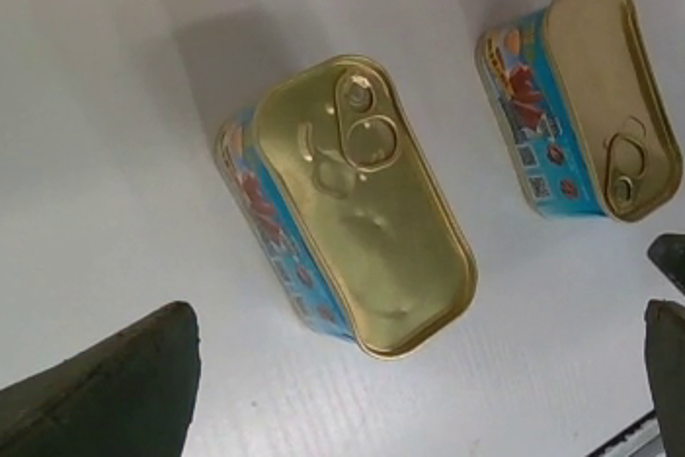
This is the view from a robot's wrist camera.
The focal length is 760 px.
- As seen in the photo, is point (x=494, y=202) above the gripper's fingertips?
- Yes.
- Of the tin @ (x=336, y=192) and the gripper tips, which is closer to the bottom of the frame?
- The gripper tips.
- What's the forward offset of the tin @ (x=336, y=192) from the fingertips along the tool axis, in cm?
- 8.9 cm.
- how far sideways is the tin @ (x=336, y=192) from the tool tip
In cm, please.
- 2.9 cm to the left.
